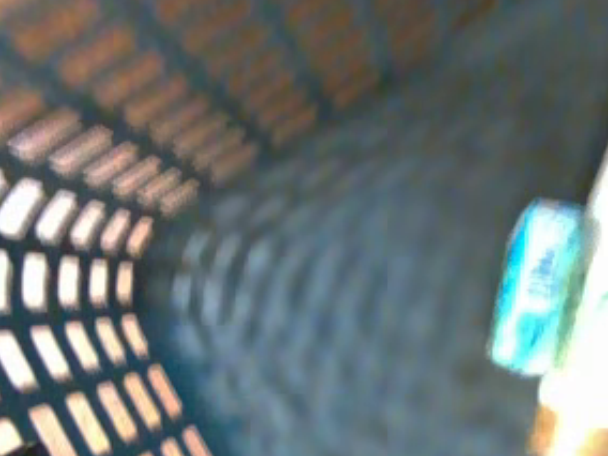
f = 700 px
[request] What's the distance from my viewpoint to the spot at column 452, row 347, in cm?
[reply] The camera sees the spot at column 452, row 347 at a depth of 35.7 cm.
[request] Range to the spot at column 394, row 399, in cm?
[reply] The estimated depth of the spot at column 394, row 399 from the camera is 36.0 cm.
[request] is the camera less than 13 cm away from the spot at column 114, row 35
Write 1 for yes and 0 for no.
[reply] 0
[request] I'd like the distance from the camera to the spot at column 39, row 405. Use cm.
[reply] From the viewpoint of this photo, the spot at column 39, row 405 is 27.7 cm away.
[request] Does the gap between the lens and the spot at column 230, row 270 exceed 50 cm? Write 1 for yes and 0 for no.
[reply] 0
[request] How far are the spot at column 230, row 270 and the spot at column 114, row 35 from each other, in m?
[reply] The real-world distance between the spot at column 230, row 270 and the spot at column 114, row 35 is approximately 0.177 m.
